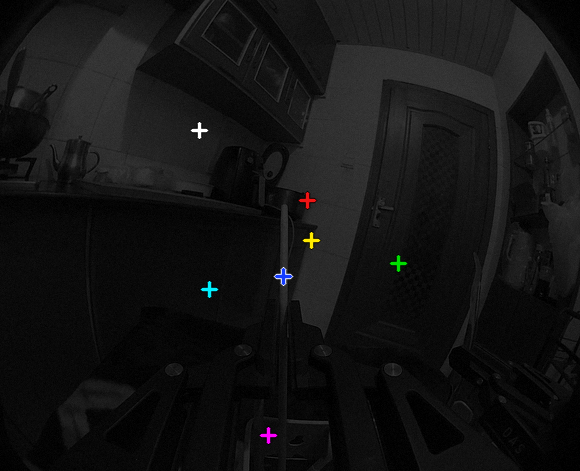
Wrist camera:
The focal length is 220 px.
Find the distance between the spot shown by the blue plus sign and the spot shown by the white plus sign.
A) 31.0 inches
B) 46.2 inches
B)
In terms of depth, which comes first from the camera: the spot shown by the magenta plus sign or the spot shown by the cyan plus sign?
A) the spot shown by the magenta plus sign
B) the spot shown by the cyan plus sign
A)
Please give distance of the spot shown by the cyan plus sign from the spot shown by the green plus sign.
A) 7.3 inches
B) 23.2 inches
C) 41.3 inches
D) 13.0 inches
C)
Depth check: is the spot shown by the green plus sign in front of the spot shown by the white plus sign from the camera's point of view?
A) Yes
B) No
B)
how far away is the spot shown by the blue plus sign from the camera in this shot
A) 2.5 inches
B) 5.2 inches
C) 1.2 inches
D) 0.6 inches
B)
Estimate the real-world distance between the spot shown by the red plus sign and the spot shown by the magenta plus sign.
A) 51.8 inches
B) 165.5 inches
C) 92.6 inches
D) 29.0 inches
A)
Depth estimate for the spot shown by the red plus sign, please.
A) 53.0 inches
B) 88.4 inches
A)
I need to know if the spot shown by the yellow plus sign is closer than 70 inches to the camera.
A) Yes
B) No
A)
